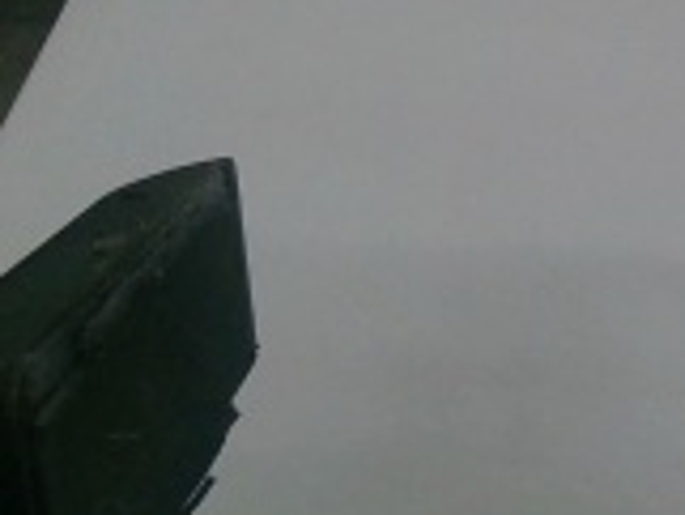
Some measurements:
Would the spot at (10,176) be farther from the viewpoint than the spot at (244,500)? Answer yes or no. Yes
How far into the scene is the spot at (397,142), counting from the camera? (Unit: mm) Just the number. 221
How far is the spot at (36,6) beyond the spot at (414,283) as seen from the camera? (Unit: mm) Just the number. 1226
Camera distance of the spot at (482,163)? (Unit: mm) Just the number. 214
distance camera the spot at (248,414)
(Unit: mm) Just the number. 180
